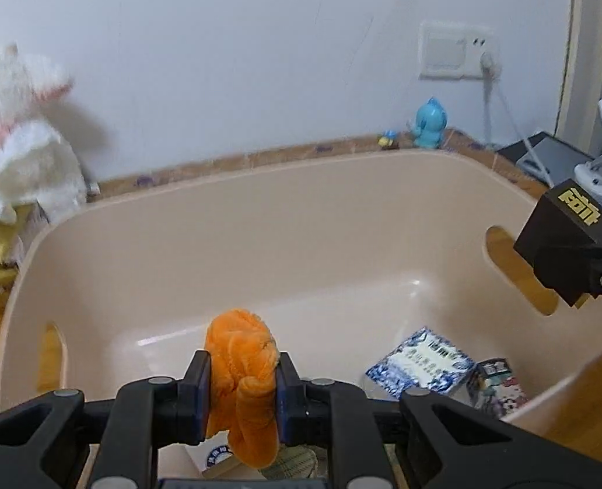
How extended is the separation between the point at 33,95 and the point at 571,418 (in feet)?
1.82

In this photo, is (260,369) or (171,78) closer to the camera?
(260,369)

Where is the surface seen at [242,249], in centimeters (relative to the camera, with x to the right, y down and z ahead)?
(-4.0, 0.3, 29.8)

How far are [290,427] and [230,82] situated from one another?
20.11 inches

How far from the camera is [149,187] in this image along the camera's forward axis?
1.697ft

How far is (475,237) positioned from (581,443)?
17.0 cm

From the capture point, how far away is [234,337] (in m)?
0.14

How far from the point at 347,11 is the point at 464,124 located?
0.986 ft

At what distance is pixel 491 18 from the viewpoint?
61.4 centimetres

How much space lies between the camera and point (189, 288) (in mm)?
298

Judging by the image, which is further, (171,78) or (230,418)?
(171,78)

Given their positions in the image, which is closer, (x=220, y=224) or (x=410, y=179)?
(x=220, y=224)

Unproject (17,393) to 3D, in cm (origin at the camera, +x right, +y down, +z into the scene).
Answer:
(-11.6, 6.2, 14.6)

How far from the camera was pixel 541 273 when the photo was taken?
0.557ft

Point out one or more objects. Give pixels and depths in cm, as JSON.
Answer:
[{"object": "beige plastic bin", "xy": [242, 180], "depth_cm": 27.4}, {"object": "blue-and-white patterned packet", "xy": [420, 361], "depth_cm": 26.8}, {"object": "small printed box", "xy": [499, 390], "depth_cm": 24.4}, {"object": "white plush rabbit", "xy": [9, 128], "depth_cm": 35.7}, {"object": "orange plush toy", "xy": [242, 367], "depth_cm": 13.2}]

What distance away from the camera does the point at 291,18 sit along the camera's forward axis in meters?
0.51

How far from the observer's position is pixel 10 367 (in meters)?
0.15

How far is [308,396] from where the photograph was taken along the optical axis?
107 mm
